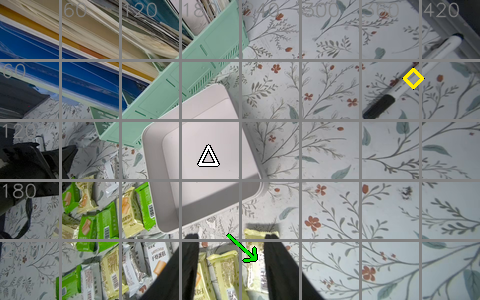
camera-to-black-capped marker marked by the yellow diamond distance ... 225 mm.
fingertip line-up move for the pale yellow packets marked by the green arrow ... 33 mm to the right, then 162 mm down.
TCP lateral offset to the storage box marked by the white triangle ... 50 mm to the left.
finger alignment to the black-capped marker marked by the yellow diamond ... 241 mm to the right, then 64 mm up.
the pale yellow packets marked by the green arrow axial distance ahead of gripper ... 91 mm.
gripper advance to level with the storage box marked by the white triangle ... 220 mm.
